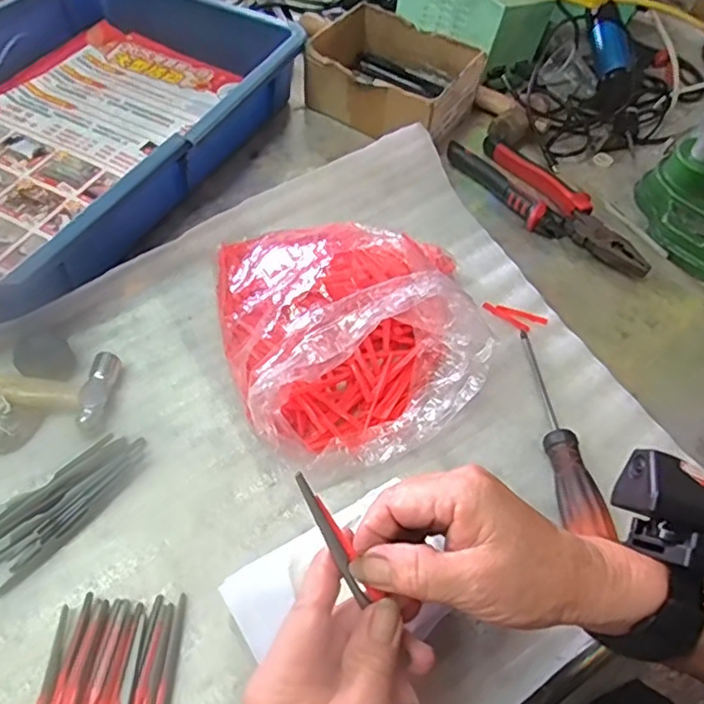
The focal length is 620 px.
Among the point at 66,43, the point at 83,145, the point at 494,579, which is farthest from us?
the point at 66,43

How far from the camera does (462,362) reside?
17.12 inches

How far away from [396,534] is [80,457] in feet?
0.857

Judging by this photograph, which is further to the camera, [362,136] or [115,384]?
[362,136]

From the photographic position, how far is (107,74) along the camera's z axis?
0.698 meters

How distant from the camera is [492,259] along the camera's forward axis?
1.877 feet

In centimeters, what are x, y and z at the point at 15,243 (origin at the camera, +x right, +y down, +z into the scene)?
(-29.3, -9.4, 54.3)

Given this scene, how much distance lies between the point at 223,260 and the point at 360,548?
309 millimetres

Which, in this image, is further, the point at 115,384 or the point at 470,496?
the point at 115,384

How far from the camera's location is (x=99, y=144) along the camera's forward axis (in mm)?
631

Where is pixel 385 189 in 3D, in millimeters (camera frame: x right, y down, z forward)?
(32, -159, 608)

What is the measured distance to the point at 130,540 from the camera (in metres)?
0.408

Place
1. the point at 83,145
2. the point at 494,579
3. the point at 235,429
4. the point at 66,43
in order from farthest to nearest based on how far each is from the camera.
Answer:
the point at 66,43 → the point at 83,145 → the point at 235,429 → the point at 494,579

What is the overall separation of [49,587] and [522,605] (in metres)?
0.291

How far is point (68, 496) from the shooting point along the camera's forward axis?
0.415 meters

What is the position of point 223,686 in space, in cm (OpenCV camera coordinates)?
(-7.5, 19.5, 36.5)

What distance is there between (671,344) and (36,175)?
602mm

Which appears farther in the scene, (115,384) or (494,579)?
(115,384)

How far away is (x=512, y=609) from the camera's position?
0.847 feet

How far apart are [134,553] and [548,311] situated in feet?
1.243

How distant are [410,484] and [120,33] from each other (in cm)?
70.6

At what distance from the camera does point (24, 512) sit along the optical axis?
407 mm

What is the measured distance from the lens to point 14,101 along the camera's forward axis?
65.6 cm
